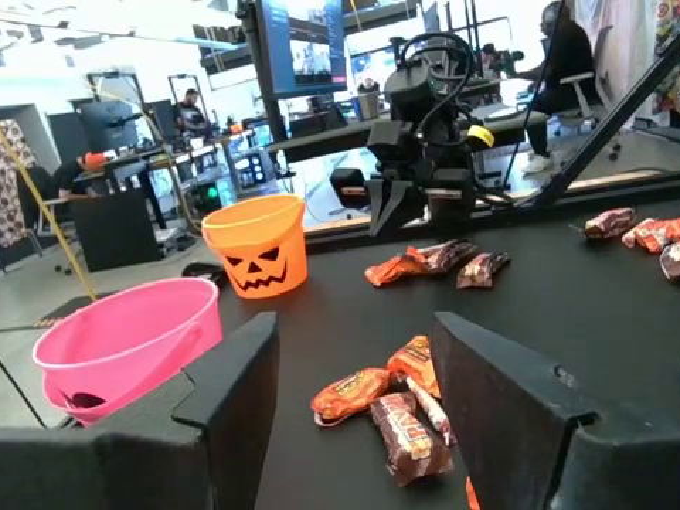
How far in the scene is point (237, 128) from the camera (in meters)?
4.57

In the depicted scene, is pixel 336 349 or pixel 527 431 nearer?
pixel 527 431

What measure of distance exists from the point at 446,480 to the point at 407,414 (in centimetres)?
4.8

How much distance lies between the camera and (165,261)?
3848 millimetres

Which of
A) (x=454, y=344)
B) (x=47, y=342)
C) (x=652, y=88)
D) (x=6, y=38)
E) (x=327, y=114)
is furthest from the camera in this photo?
(x=6, y=38)

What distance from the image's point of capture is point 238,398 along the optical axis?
0.224 ft

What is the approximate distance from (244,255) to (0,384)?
9.674ft

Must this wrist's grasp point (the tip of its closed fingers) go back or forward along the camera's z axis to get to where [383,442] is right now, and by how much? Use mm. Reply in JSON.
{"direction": "forward", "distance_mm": 226}

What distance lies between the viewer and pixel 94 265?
3.85 metres

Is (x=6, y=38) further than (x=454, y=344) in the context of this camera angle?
Yes

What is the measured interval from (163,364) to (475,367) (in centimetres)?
27.4

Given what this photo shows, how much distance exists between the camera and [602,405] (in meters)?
0.06

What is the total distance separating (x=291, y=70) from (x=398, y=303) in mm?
932

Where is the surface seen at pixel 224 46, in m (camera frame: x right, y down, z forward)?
(-1.302, -2.348, 5.102)

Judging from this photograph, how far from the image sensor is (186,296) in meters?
0.42

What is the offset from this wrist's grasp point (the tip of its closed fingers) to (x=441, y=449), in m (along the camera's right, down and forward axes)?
(0.059, 0.104, 0.184)

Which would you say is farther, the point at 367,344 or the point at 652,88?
the point at 652,88

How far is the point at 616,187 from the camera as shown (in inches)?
27.83

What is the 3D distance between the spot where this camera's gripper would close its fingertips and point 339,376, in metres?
0.33

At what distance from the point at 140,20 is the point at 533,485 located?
5.80 metres

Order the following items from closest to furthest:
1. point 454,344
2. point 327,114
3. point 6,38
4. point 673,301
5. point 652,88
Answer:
1. point 454,344
2. point 673,301
3. point 652,88
4. point 327,114
5. point 6,38

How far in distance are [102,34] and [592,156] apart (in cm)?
535.6

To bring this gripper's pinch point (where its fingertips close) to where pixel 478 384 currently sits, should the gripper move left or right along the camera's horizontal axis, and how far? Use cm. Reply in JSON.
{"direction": "right", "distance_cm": 2.0}

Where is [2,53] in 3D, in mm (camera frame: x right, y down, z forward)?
(-3414, -2040, 4446)

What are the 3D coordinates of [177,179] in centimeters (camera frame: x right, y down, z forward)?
(-146.1, -68.0, 406.0)

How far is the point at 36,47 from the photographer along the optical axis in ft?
14.99

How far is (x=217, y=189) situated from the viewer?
426.9 centimetres
